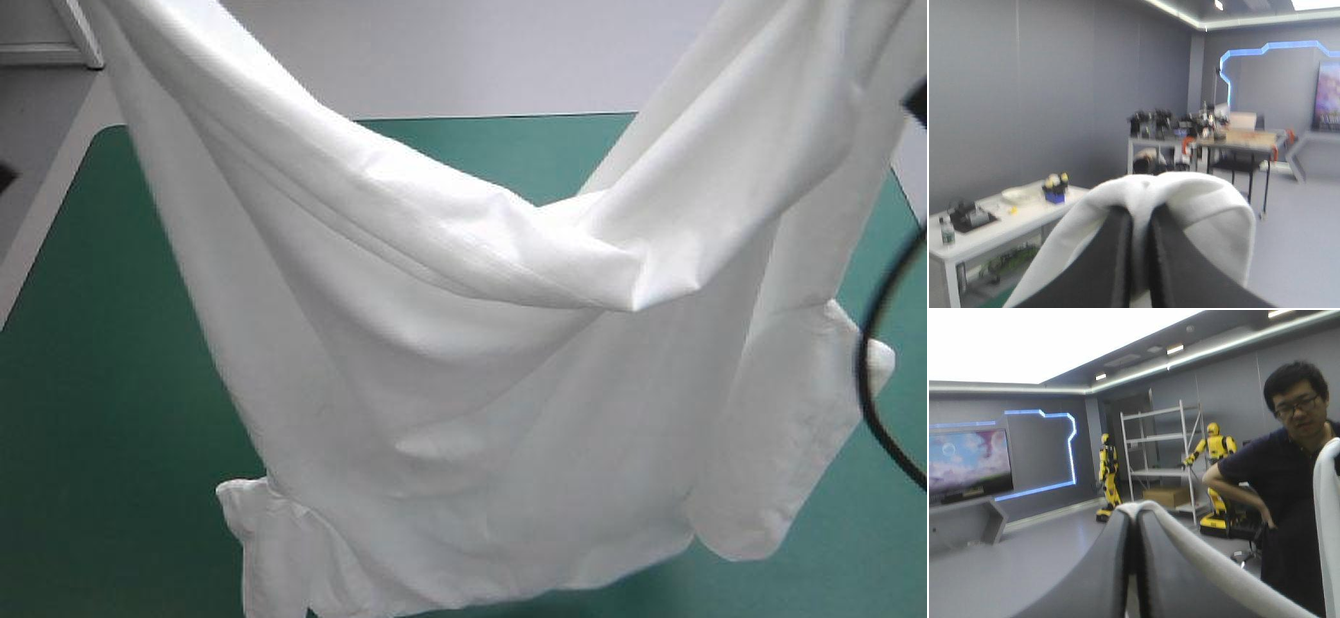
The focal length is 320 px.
Estimate how far from the lens pixel (1083, 484) is. (in metres)
4.43
How far is pixel (1164, 495) from where the picture was taken? (in metres)
3.83
Does the camera see pixel (1135, 510) from a shorter distance than pixel (1067, 431)? Yes or no?
Yes.
For this image, determine the depth of pixel (1005, 436). (in metres)
3.61
what depth is pixel (1193, 492) at
(in metres)
3.68
What's the camera's distance to pixel (994, 452)? (in metres)
3.51
Can you estimate how far pixel (1005, 436) is from pixel (1067, 431)? (in metres)
0.91
What's the straight distance from pixel (1083, 484) over to pixel (994, 452)? (in metres)
1.32
